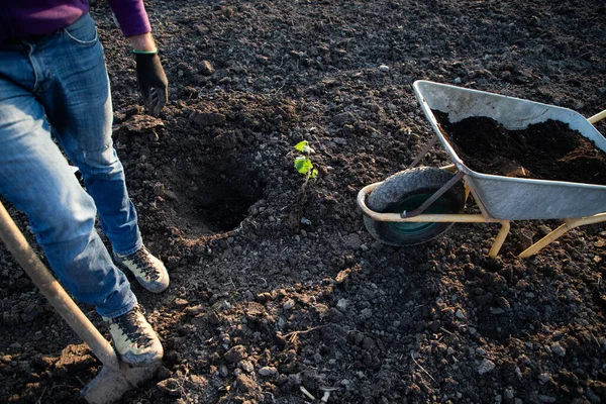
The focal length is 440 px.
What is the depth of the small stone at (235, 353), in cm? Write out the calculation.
Opposite edges: (226, 360), (245, 347)
Real span ≈ 12.8 cm
Span in the image = √((245 − 226)² + (360 − 347)²) = 23 px
Distance from the camera = focal length × real span ÷ span in the image = 440 × 12.8 ÷ 23 = 244.9 cm
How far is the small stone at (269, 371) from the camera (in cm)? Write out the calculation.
Opposite edges: (258, 371), (277, 371)
Real span ≈ 10.3 cm
Span in the image = 277 − 258 = 19 px
Distance from the camera = focal length × real span ÷ span in the image = 440 × 10.3 ÷ 19 = 238.5 cm
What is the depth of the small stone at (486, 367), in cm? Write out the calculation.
Opposite edges: (490, 360), (480, 374)
Real span ≈ 9.7 cm
Span in the image = √((490 − 480)² + (374 − 360)²) = 17 px
Distance from the camera = focal length × real span ÷ span in the image = 440 × 9.7 ÷ 17 = 251.1 cm
